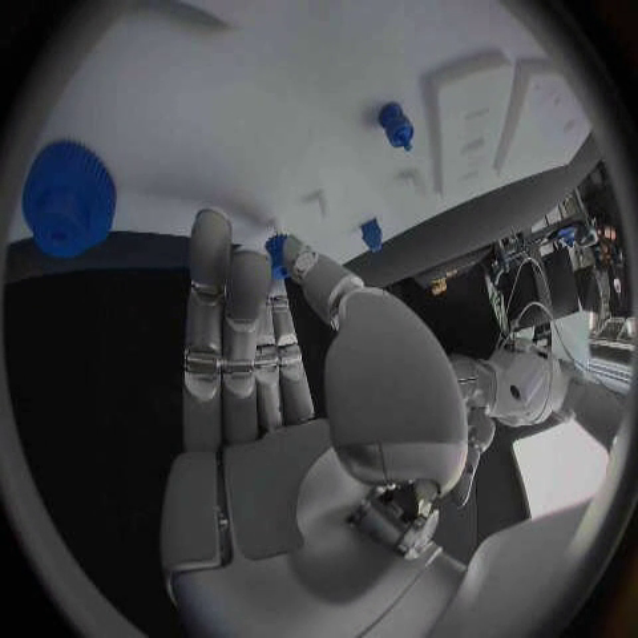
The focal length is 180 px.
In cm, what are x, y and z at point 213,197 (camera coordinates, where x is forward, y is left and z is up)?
(8.9, 6.1, 5.8)

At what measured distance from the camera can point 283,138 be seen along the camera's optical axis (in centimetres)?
7.1

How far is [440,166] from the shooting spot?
0.096m

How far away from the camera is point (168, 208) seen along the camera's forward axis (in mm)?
79

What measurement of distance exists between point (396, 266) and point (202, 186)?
0.409m

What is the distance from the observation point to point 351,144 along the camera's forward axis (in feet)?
0.270

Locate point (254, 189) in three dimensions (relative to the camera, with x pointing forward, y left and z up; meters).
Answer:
(0.097, 0.037, 0.064)

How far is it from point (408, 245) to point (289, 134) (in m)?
0.274

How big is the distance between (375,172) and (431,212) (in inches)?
4.53

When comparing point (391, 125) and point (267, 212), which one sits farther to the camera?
point (267, 212)

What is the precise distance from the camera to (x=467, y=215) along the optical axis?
19.6cm

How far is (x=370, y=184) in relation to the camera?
4.63 inches

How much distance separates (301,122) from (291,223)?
7.9cm

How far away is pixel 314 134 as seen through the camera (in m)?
0.073

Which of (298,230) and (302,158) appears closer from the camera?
(302,158)

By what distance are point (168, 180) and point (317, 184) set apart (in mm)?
90

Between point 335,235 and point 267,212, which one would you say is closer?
point 267,212

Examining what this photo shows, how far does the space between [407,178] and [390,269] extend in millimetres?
308

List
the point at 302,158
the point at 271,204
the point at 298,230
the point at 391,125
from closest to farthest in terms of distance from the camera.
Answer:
the point at 391,125
the point at 302,158
the point at 271,204
the point at 298,230

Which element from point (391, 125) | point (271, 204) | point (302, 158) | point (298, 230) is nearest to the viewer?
point (391, 125)

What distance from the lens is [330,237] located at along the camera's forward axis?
18.3 centimetres

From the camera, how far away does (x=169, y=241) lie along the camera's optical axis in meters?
0.111

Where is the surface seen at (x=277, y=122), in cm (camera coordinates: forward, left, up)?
(6.2, 1.7, 7.1)
